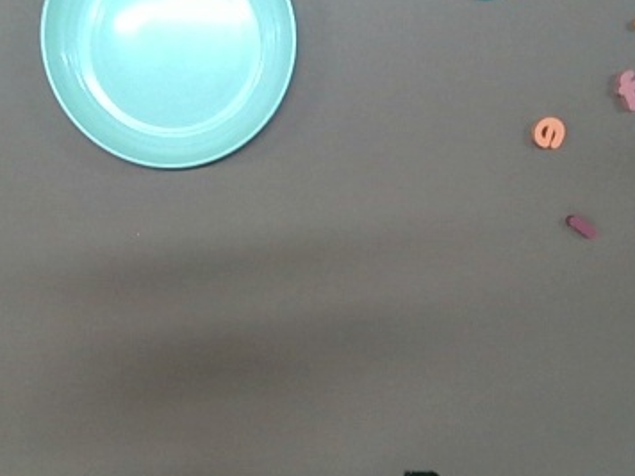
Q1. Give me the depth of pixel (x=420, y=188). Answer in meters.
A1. 0.597 m

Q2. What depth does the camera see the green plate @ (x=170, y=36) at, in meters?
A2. 0.539 m

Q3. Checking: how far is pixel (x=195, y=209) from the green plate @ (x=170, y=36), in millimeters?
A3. 142 mm

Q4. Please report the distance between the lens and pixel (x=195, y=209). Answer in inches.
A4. 22.7 in

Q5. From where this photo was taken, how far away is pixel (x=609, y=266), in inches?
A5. 24.9 in

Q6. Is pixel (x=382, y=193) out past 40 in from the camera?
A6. no

